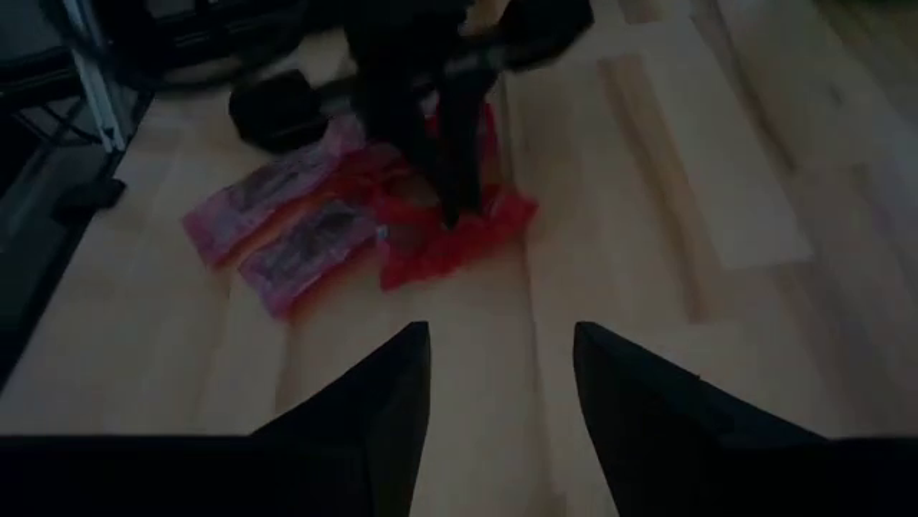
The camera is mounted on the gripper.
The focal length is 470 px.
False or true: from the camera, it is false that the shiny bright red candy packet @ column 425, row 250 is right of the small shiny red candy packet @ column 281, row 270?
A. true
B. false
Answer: B. false
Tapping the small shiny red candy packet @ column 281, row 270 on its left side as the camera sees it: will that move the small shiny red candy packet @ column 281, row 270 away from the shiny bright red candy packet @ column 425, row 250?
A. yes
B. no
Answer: B. no
